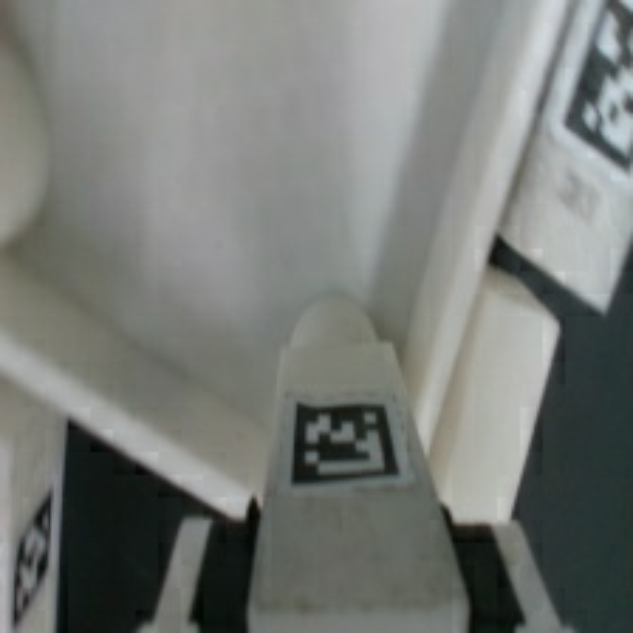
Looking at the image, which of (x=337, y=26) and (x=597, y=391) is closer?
(x=337, y=26)

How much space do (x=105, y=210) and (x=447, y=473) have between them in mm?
114

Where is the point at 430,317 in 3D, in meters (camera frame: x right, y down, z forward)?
(0.033, 0.001, 0.132)

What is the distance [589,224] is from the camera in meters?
0.11

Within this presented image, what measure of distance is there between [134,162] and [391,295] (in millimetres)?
84

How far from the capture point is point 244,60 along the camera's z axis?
0.13 metres

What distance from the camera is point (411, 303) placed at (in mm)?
145

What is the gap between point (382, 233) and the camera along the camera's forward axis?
14.1 cm

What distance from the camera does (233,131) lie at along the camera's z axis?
137 millimetres

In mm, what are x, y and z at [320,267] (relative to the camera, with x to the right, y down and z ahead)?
(0, -8, 143)

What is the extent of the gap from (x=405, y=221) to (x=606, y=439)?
0.275ft

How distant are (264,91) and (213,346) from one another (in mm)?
50

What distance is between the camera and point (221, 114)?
5.38 inches

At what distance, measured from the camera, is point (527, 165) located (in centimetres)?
11.4

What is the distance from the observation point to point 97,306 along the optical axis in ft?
0.49

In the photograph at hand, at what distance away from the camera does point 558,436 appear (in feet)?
0.51

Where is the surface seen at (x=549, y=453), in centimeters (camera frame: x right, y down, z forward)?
(7.9, 2.8, 15.6)

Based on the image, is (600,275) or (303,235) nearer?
(600,275)

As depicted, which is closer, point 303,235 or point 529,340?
point 529,340

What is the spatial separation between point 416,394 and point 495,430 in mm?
22
